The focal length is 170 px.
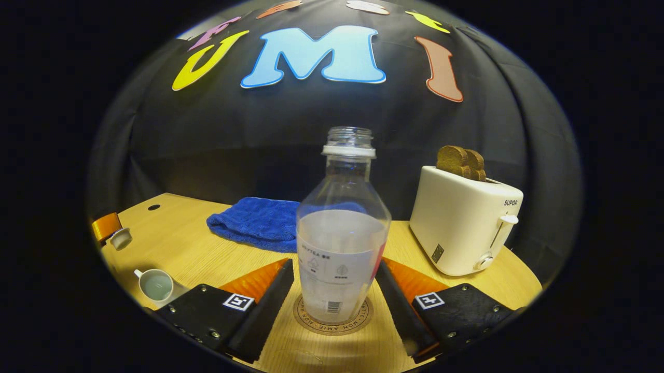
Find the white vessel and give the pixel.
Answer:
[156, 286]

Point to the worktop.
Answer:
[196,243]

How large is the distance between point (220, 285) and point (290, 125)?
35.5cm

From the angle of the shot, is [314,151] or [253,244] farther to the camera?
[314,151]

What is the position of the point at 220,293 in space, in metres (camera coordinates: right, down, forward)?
(-0.066, 0.068, 0.061)

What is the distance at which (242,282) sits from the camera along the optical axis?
0.088 m

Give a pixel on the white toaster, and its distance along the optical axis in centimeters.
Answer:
(461, 223), 15.1 centimeters

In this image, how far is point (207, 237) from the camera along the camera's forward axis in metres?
0.244

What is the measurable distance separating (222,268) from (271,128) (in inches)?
12.75

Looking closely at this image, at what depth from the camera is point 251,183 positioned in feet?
1.218

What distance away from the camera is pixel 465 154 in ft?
0.591

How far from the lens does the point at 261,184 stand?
37.1 centimetres

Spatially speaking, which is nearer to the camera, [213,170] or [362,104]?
[362,104]

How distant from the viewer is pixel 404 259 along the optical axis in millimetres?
228

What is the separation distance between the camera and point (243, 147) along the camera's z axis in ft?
1.114

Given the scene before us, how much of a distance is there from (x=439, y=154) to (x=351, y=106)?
0.681 ft

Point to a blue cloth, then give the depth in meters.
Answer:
(254,220), 0.277 meters

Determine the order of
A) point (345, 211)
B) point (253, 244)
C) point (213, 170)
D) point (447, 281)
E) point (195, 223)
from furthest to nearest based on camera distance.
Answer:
point (213, 170) > point (195, 223) > point (253, 244) > point (447, 281) > point (345, 211)

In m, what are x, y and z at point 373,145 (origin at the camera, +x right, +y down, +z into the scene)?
(0.086, -0.110, 0.333)

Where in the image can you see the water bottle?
(342, 228)

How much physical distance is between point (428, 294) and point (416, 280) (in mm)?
27

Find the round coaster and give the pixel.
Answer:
[334,329]

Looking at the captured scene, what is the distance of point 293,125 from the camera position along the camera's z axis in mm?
322
